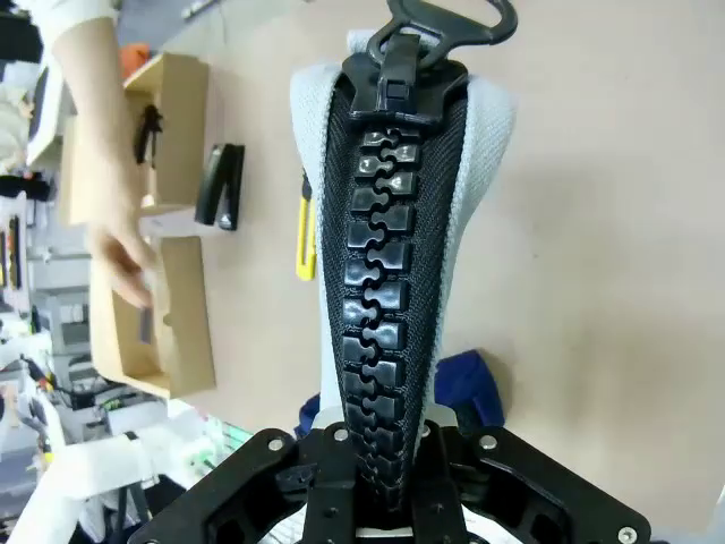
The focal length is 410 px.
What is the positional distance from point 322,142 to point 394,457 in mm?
69

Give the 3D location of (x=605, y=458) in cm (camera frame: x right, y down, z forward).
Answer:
(22.3, 16.3, 31.0)

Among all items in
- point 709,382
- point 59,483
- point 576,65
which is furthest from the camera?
point 59,483

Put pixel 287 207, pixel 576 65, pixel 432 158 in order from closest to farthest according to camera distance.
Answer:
pixel 432 158, pixel 576 65, pixel 287 207

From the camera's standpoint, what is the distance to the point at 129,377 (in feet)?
2.09

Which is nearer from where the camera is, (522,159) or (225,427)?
(522,159)

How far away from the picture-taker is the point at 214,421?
0.85 m

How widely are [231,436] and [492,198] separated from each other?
2.482 feet

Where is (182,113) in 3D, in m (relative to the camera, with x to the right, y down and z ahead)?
(-0.273, -0.253, 0.549)

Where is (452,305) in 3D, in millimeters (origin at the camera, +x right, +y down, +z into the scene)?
(86, 23, 388)

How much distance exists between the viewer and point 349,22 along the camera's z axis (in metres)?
0.42

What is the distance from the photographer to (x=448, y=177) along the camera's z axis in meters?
0.08

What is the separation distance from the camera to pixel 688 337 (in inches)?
10.49

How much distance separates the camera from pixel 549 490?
7.8cm

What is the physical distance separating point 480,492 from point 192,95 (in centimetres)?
64.8

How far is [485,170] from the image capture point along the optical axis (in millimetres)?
86

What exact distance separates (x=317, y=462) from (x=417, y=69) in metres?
0.09

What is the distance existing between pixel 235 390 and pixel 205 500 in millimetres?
547

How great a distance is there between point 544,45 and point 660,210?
0.18 m

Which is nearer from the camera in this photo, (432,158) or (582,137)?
(432,158)

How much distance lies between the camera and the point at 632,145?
0.924 feet

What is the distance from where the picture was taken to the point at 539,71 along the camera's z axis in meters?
0.32

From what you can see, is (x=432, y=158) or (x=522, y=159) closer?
(x=432, y=158)
